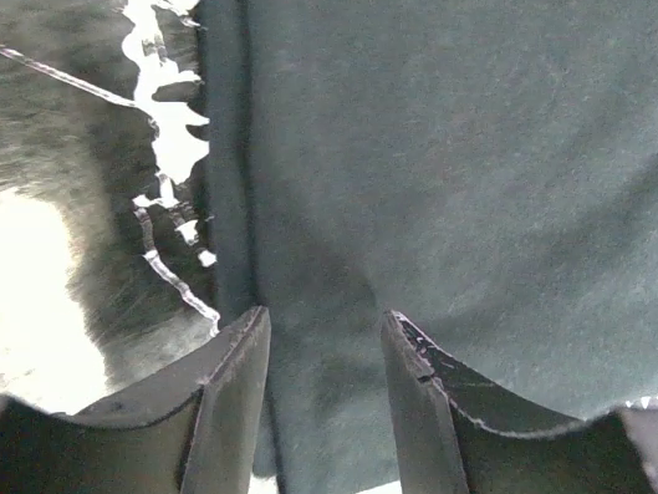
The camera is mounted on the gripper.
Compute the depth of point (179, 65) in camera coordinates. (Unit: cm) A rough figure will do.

approximately 13 cm

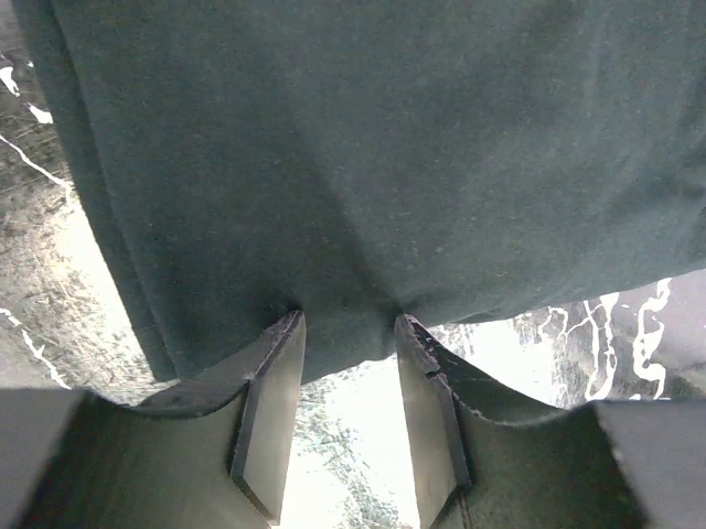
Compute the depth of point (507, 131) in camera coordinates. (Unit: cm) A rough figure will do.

approximately 13 cm

